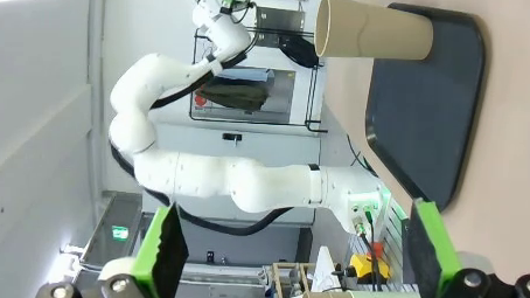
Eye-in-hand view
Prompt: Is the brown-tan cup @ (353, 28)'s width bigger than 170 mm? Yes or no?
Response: No

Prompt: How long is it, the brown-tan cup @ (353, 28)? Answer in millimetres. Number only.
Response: 169

